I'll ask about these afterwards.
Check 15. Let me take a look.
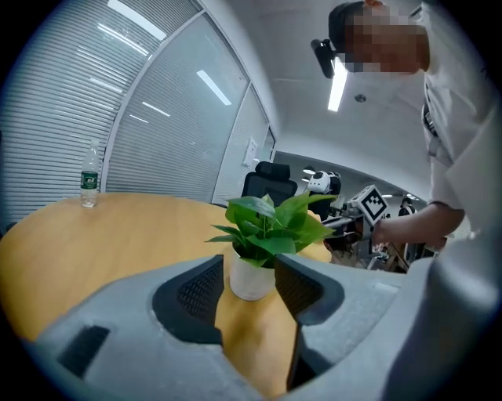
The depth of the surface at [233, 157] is 158.6 centimeters.
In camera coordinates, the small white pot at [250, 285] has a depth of 16.6 centimeters.
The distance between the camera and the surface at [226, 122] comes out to 124.3 centimeters.
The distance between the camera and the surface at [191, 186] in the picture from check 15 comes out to 109.4 centimeters.
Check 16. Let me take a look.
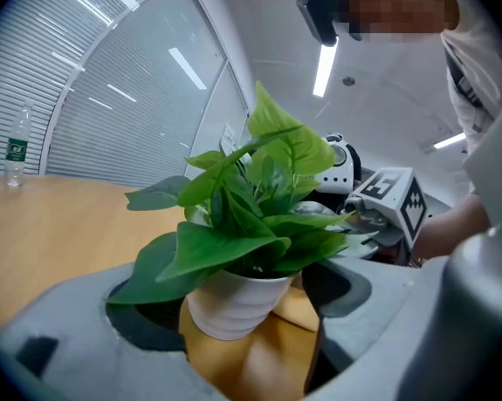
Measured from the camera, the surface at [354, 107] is 209.7 centimeters away.
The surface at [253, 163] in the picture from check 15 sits 223.3 centimeters from the camera.
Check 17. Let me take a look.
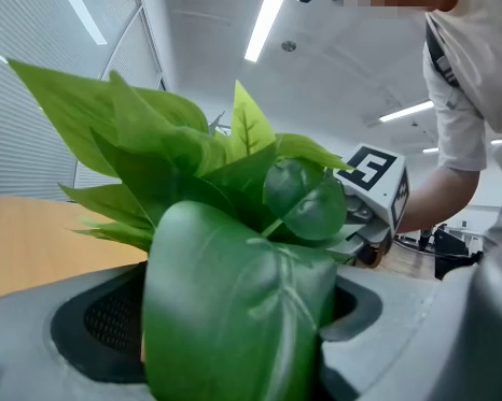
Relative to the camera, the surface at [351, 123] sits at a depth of 329.8 centimeters.
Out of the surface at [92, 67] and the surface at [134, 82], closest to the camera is the surface at [92, 67].
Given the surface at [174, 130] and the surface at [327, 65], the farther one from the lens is the surface at [327, 65].
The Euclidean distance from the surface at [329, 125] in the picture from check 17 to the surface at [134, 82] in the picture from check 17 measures 390.4 centimeters.
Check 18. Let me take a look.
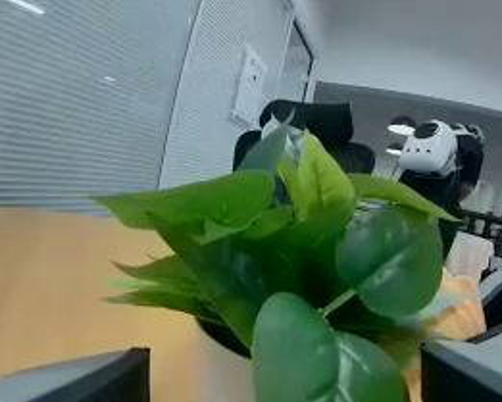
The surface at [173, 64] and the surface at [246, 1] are 79.5 centimeters apart.
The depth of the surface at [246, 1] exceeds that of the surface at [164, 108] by 34.7 centimeters.
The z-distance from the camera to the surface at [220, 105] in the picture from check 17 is 297.2 centimeters.
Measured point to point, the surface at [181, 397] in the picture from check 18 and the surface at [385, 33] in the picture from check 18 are 370.5 centimeters apart.
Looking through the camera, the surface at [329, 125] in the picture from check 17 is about 350.6 centimeters away.
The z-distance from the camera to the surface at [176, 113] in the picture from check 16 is 88.2 centimeters.
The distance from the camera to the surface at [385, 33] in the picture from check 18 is 283.9 centimeters.
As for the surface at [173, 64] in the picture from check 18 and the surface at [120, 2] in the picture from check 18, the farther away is the surface at [173, 64] in the picture from check 18.
